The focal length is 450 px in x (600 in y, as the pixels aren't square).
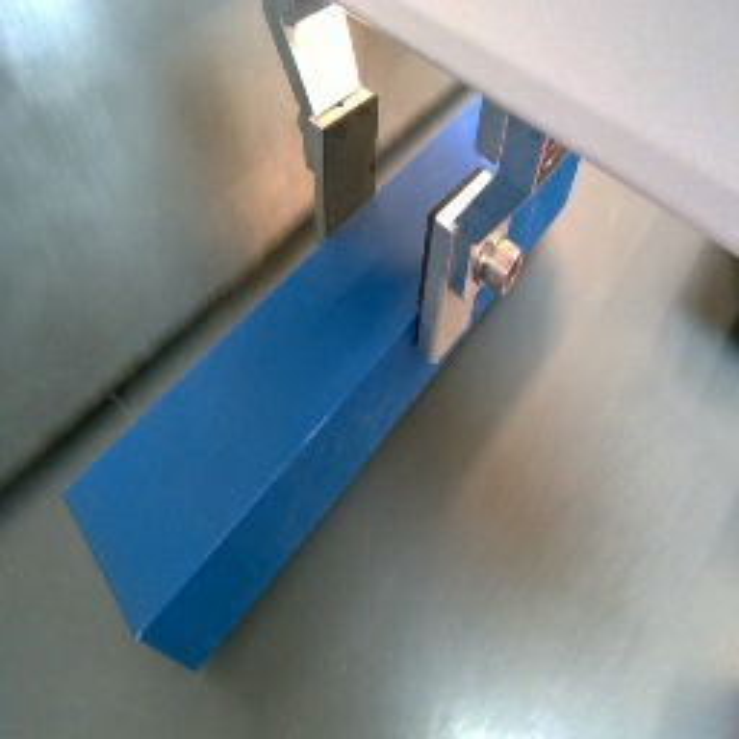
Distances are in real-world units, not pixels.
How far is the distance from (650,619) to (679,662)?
0.034 feet

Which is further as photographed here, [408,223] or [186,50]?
[186,50]

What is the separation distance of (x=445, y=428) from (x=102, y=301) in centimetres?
13.4

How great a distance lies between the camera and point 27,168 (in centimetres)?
15.8

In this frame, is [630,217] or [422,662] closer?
[422,662]

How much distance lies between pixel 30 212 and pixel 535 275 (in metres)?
0.20

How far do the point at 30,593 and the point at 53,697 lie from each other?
0.091ft

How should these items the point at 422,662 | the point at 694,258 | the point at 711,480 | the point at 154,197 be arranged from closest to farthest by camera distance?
the point at 422,662 < the point at 711,480 < the point at 154,197 < the point at 694,258

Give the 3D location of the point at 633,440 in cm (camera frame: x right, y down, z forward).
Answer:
(10.0, 1.9, 16.4)

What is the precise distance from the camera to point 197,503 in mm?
114

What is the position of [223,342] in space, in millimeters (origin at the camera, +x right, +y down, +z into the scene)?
(-42, -7, 138)

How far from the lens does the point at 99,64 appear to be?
0.555 feet

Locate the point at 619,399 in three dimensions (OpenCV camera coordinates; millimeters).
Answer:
(99, 8, 172)

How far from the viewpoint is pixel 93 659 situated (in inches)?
5.32

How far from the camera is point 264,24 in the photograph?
0.20m

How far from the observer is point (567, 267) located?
8.04 inches

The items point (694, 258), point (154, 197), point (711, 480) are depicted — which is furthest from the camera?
point (694, 258)

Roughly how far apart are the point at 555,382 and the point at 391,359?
0.07 metres

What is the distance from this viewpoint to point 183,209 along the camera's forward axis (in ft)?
0.60

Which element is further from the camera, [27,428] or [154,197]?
[154,197]

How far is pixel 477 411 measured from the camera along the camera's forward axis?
0.562ft

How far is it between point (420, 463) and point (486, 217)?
0.07 m

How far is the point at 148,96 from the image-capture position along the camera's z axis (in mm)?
177
